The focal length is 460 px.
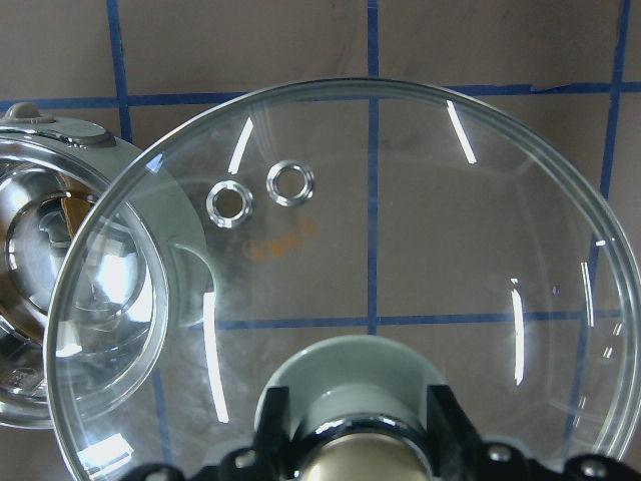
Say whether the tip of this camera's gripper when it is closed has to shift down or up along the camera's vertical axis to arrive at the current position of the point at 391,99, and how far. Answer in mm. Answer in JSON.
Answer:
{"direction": "up", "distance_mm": 113}

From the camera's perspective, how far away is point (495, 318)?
17.57 inches

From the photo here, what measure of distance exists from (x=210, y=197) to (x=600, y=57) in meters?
0.41

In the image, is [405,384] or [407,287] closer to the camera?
[405,384]

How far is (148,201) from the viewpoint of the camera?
19.1 cm

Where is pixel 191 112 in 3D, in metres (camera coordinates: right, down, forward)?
(-0.131, -0.121, 0.450)

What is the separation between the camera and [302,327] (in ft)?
1.36

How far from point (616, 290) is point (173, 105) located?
0.40 m

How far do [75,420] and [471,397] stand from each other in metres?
0.40

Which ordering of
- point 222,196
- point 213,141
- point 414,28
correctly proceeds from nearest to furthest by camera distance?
point 213,141, point 222,196, point 414,28

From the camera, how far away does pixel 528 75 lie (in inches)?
17.43

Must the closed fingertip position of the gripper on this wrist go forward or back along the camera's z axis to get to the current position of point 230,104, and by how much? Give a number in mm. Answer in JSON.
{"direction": "forward", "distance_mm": 24}

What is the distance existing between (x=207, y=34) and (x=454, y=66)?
23.5 centimetres

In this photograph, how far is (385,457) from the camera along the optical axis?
0.12m

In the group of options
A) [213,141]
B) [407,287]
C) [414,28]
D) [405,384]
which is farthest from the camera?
[407,287]

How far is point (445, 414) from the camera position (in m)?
0.13

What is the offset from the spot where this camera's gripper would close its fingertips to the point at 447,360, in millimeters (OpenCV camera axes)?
(104, 57, 282)

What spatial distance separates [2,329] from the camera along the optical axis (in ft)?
1.44

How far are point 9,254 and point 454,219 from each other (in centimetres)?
42.4

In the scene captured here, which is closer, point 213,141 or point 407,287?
point 213,141

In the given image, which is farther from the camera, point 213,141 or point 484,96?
point 484,96

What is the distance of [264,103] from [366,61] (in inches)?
11.12

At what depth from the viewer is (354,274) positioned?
479 millimetres

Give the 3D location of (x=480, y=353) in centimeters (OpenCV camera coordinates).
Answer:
(15.9, 12.0, 47.9)

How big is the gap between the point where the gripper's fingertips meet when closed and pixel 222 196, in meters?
0.12

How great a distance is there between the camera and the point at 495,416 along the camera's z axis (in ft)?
1.54

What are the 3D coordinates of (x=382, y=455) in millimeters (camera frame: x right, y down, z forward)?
(15, 59, 125)
